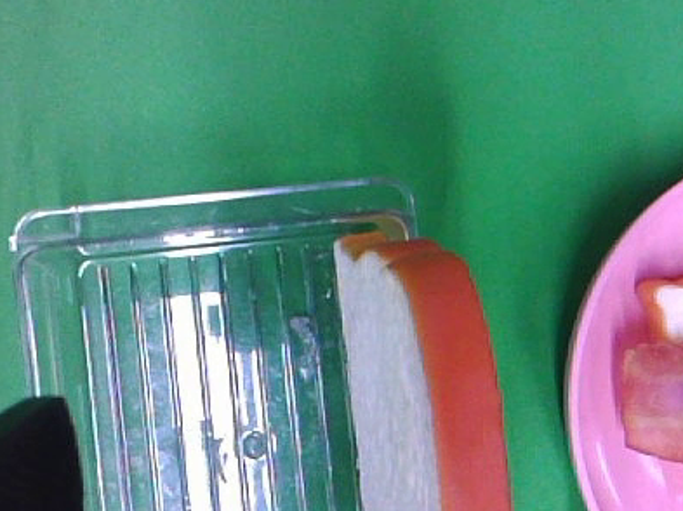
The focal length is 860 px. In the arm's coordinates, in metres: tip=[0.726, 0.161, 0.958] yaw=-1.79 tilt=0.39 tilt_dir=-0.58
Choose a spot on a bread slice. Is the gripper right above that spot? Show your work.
Bread slice: at (424, 395)
Spot straight below the gripper: (335, 308)
Gap right in the picture ≈ 0.016 m
Gap up in the picture ≈ -0.010 m
Picture right, in the arm's axes = (cos(yaw), sin(yaw)) = (cos(-1.79), sin(-1.79)) = (-0.217, -0.976)
Picture up, in the arm's axes = (-sin(yaw), cos(yaw)) = (0.976, -0.217)
Move = gap right · picture right + gap up · picture up = 0.016 · (-0.217, -0.976) + (-0.010) · (0.976, -0.217) = (-0.013, -0.013) m
New position = tip + move = (0.726, 0.161) + (-0.013, -0.013) = (0.713, 0.148) m
Distance to move = √((-0.013)² + (-0.013)²) = 0.018 m
Lined up (within 0.02 m)? 0.018 < 0.02, so yes
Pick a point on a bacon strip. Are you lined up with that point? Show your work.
Bacon strip: at (668, 416)
Spot straight below the gripper: (335, 308)
Gap right in the picture ≈ 0.129 m
Gap up in the picture ≈ -0.040 m
Picture right, in the arm's axes = (cos(yaw), sin(yaw)) = (cos(-1.79), sin(-1.79)) = (-0.217, -0.976)
Picture up, in the arm's axes = (-sin(yaw), cos(yaw)) = (0.976, -0.217)
Move = gap right · picture right + gap up · picture up = 0.129 · (-0.217, -0.976) + (-0.040) · (0.976, -0.217) = (-0.067, -0.117) m
New position = tip + move = (0.726, 0.161) + (-0.067, -0.117) = (0.659, 0.044) m
Distance to move = √((-0.067)² + (-0.117)²) = 0.135 m
Lined up (within 0.02 m)? 0.135 ≥ 0.02, so no
